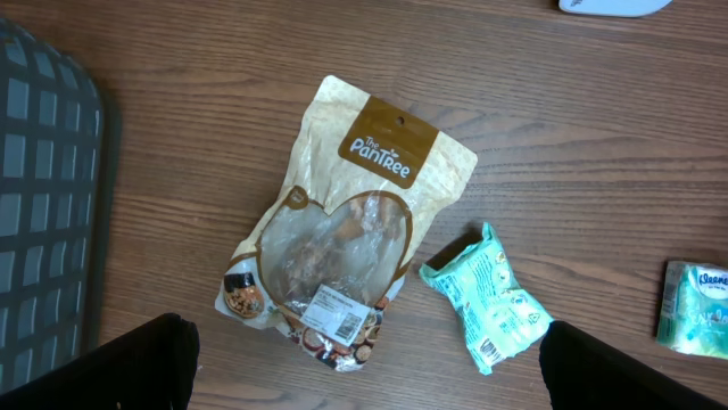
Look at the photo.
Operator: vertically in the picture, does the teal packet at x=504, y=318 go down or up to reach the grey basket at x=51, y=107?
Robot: Up.
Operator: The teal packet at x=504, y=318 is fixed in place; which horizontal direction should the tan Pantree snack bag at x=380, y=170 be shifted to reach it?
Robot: Right.
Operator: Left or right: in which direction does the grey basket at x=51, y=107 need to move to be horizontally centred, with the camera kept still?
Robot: Right.
